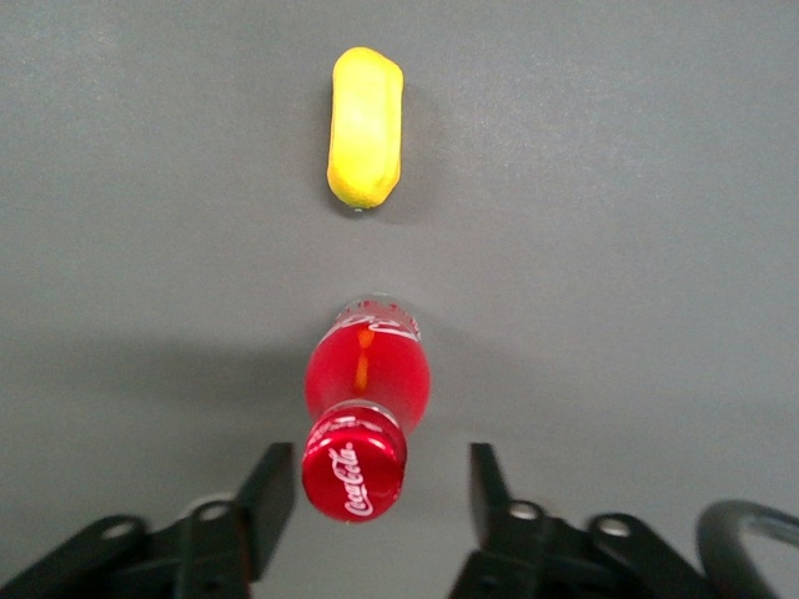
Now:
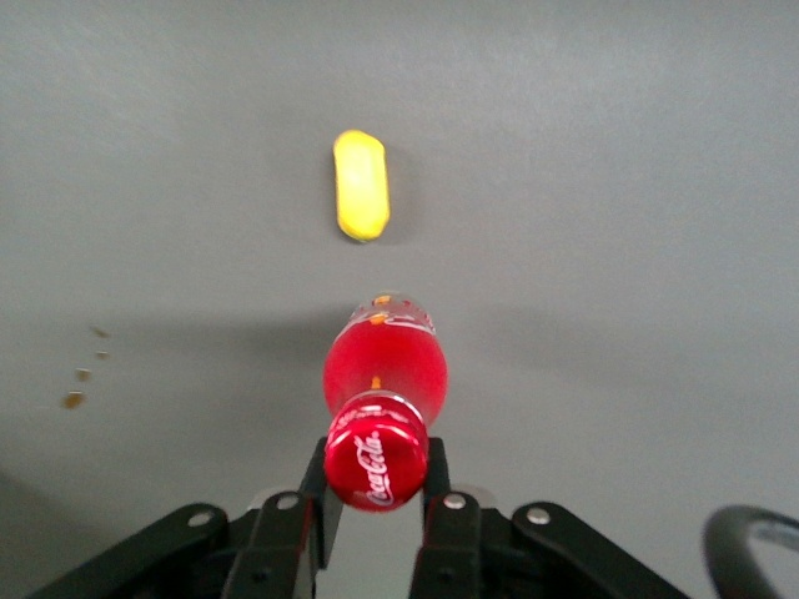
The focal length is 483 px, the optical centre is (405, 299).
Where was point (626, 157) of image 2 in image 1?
[724, 140]
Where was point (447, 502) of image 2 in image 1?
on the gripper
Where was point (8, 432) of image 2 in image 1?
out of view
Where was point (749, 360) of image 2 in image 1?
out of view
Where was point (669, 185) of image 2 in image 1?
[777, 184]
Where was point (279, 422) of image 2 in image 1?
[210, 461]
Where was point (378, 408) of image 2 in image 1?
moved
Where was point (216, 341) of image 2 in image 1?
[134, 335]
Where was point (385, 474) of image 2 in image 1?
moved
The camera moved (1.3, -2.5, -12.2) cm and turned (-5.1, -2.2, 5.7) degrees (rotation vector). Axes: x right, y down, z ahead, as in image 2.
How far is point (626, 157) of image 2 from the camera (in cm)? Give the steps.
Match in image 1: (724, 140)
Lens distortion: small
Without the rotation = (724, 140) rotated by (5.1, 2.2, -5.7) degrees = (743, 51)
Parallax in x = 743 - 626 = 117 px
Pixels from centre = 743 - 405 = 338 px
Depth = (focal length * move right - pixels from centre * move ahead) / parallax = (483 * 1.3 - 338 * (-12.2)) / 117 = (627.9 - (-4123.6)) / 117 = 4751.5 / 117 = 40.6 cm
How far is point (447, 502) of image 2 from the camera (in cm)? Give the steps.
Match in image 1: it moves with the camera, so can't triangulate
Depth by eye ~ 10.8 cm
